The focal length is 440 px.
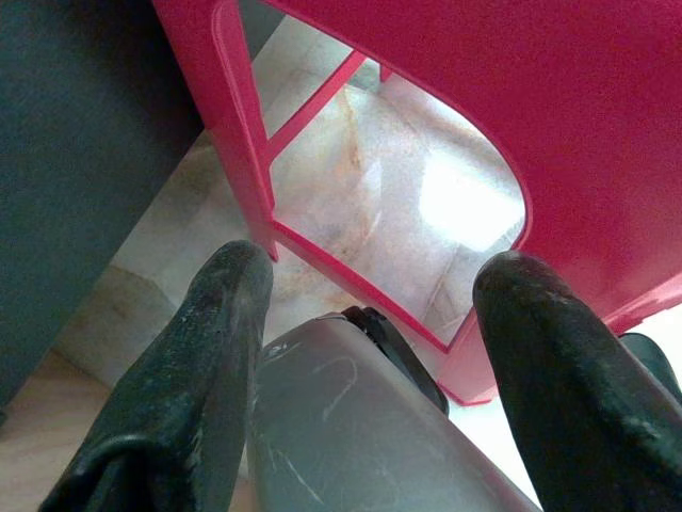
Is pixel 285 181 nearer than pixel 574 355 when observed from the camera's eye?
No

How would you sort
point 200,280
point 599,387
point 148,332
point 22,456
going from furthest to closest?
1. point 148,332
2. point 22,456
3. point 200,280
4. point 599,387

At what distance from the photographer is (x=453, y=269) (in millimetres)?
575

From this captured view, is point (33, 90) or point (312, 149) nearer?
point (33, 90)

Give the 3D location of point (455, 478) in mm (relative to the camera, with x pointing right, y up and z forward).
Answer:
(26, -53, 102)

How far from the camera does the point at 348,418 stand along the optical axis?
4.70 inches

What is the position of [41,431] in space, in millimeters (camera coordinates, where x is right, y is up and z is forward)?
(-248, -146, 353)

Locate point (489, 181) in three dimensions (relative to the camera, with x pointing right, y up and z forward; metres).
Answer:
(0.203, 0.101, 0.601)

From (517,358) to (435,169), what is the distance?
0.563 metres

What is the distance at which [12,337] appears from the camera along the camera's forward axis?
0.287 m

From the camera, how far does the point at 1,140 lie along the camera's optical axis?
0.210 metres

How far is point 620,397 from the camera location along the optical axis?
0.056 meters

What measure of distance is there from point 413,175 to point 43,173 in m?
0.467

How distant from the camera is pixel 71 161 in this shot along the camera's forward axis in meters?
0.253

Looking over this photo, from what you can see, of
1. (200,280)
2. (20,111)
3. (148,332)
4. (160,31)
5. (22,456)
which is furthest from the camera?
(148,332)

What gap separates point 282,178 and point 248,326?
566 mm

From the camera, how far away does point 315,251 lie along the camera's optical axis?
1.435 feet

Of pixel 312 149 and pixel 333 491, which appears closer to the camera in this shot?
pixel 333 491

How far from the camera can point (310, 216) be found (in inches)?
23.99

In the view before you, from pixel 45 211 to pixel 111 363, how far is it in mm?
389

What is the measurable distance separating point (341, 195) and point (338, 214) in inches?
1.14

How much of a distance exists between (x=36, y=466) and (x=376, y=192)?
0.471 meters

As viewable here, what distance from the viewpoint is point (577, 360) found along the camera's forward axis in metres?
0.061
